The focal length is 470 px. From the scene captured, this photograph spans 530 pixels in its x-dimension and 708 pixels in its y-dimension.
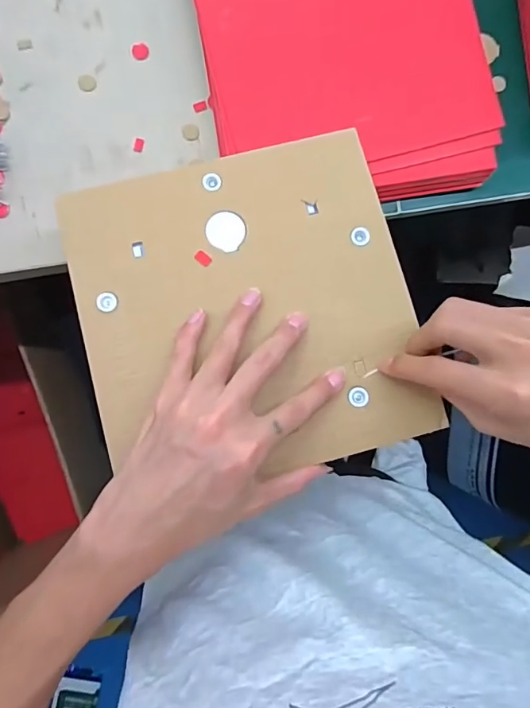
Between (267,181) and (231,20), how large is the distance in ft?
0.509

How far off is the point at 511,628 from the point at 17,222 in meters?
0.433

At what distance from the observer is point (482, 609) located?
261mm

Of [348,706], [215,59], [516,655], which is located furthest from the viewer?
[215,59]

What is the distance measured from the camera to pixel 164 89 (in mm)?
388

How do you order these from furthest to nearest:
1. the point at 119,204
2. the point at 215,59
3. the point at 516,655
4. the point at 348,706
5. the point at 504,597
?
the point at 215,59, the point at 119,204, the point at 504,597, the point at 516,655, the point at 348,706

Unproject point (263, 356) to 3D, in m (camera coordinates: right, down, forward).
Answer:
(-0.001, 0.001, 0.274)

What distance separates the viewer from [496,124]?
0.386 m

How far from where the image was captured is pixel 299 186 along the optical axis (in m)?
0.325

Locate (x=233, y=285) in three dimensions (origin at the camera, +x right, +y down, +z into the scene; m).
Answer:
(-0.022, -0.048, 0.317)

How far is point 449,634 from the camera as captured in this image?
241mm

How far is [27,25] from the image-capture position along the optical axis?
37.2 centimetres

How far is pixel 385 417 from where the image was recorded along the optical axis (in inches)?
12.27

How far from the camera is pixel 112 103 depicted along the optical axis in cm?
38.2

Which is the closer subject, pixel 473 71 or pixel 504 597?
pixel 504 597

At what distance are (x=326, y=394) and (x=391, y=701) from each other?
152 mm

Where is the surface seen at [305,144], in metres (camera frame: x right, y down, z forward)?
(0.029, -0.152, 0.329)

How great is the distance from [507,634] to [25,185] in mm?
443

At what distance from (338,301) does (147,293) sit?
0.428 ft

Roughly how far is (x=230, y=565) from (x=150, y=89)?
386 millimetres

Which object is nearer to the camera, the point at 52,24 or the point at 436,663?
the point at 436,663

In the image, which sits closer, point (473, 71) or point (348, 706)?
point (348, 706)

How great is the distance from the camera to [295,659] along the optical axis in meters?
0.238
